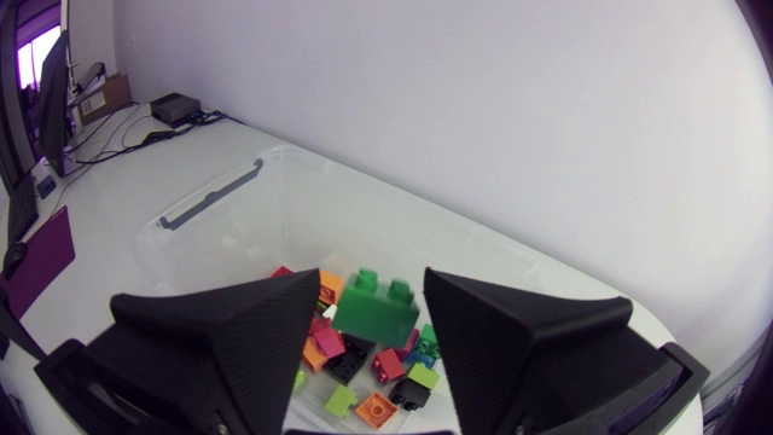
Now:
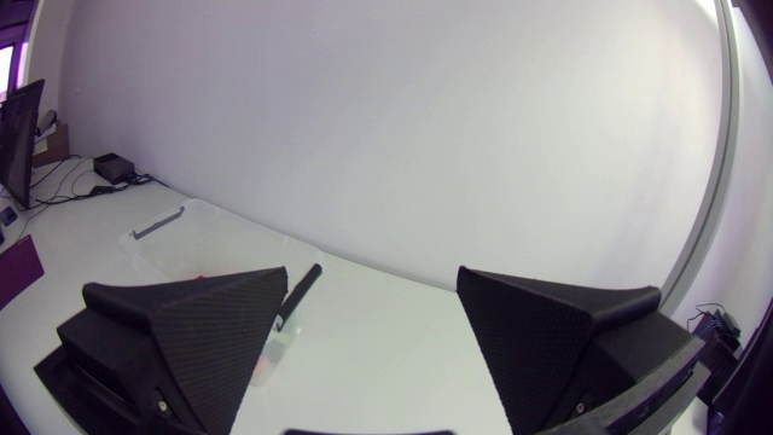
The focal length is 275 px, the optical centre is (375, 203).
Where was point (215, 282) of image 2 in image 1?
on the gripper
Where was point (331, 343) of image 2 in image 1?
hidden
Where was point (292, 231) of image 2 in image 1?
[422, 188]
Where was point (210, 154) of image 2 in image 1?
[302, 80]
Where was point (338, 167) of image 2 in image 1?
[505, 105]
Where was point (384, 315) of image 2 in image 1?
hidden
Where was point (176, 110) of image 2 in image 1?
[251, 30]
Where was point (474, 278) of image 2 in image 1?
on the gripper
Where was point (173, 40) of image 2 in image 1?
out of view
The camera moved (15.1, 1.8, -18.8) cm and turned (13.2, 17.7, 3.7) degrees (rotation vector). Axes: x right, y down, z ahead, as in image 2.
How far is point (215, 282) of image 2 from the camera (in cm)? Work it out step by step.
Same point in image 1: it moves with the camera, so can't triangulate
Depth by eye ≈ 6.3 cm
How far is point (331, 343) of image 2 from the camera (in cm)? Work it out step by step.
Same point in image 1: hidden, so can't triangulate
Depth by eye ≈ 43.5 cm
